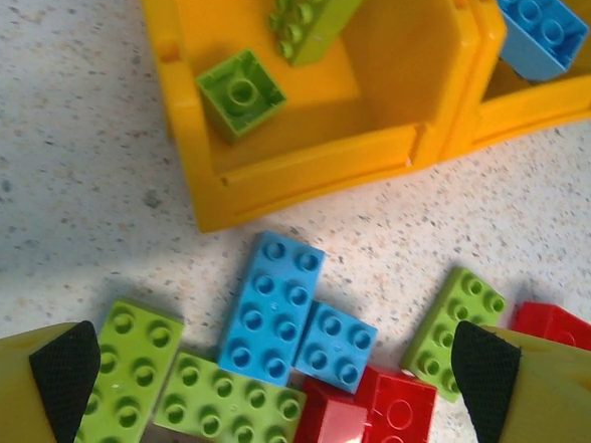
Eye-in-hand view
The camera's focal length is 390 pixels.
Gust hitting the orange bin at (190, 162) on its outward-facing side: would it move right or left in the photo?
right
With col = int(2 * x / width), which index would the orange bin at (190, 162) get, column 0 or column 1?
column 0
